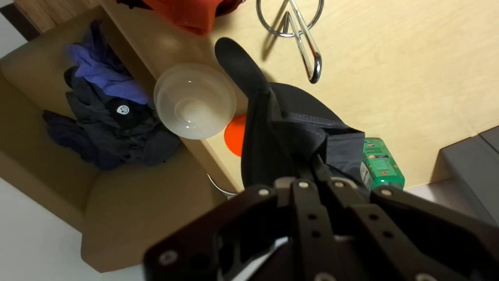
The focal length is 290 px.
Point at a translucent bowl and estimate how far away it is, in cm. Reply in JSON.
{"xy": [194, 102], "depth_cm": 66.7}
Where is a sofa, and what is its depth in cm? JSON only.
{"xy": [147, 215], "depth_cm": 101.5}
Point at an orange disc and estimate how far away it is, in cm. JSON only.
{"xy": [235, 135], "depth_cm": 74.4}
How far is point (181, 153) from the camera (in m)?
1.117
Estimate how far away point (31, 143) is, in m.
1.017
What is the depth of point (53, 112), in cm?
108.3
